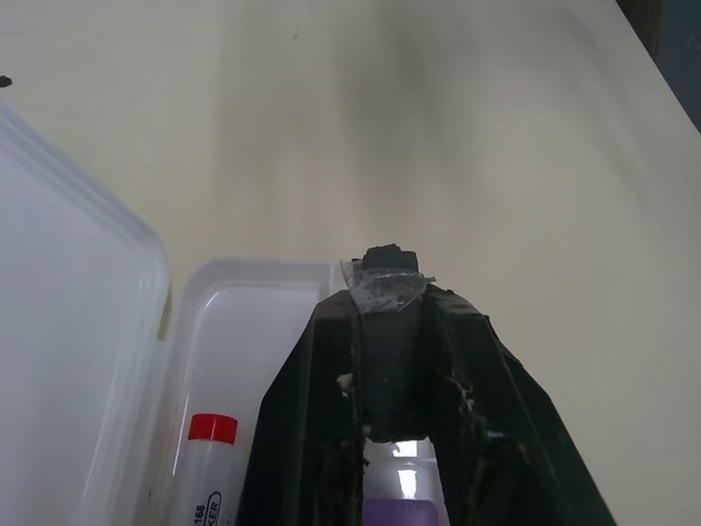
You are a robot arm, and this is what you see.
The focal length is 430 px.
### I need to know: is the point at <415, 199> nearer the camera than the point at <206, 388> is? (yes/no)
No

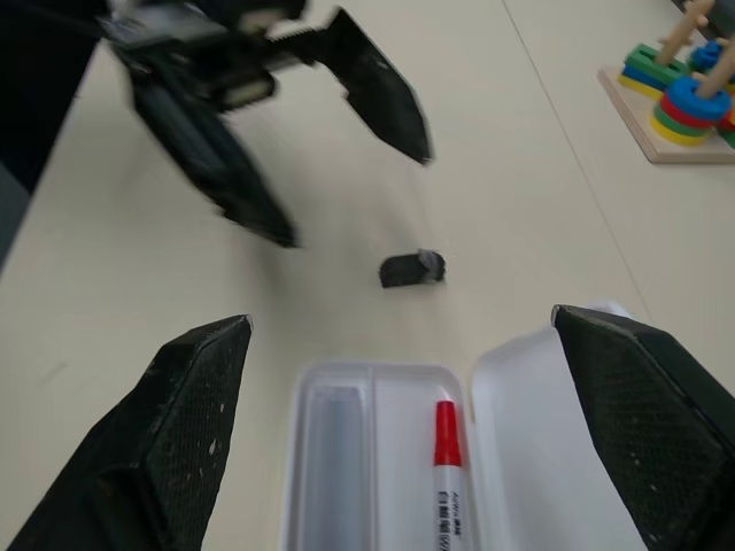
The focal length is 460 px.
### I need to know: is the point at <218, 145> nearer the camera than the point at <663, 91> is? (yes/no)
Yes

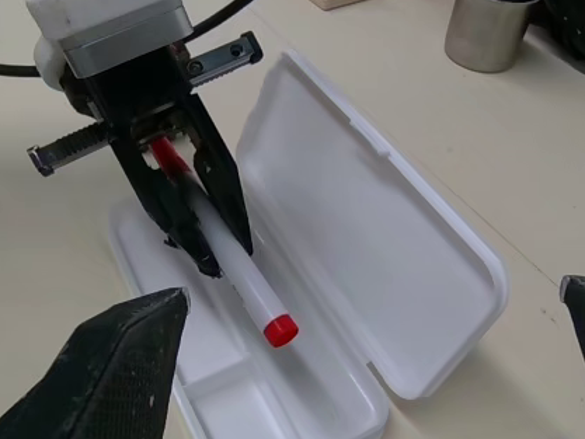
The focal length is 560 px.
### I need to know: is the point at <584, 323> nearer the camera than the point at <104, 417> is? (yes/no)
No

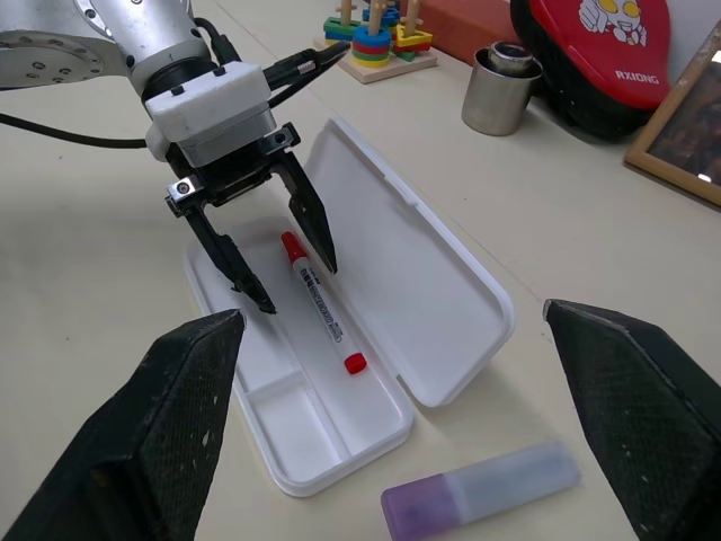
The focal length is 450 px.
### I need to know: is the point at <283, 325> nearer the camera than the point at <175, 23> is? (yes/no)
No

